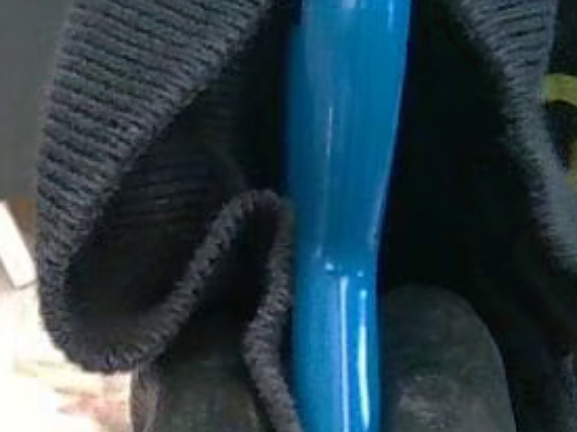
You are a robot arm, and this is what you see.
(1) Quick one: depth of the point at [66, 311]?
[A] 0.010 m
[B] 0.019 m
[C] 0.076 m
[D] 0.038 m
Solution: C
(2) Is the point at [63, 389] less than 2 m away from where the picture was taken?
[A] No
[B] Yes
Solution: B
(3) Estimate how far the point at [66, 311] lies from the point at [431, 9] in the physical scene.
[A] 0.088 m
[B] 0.045 m
Solution: B
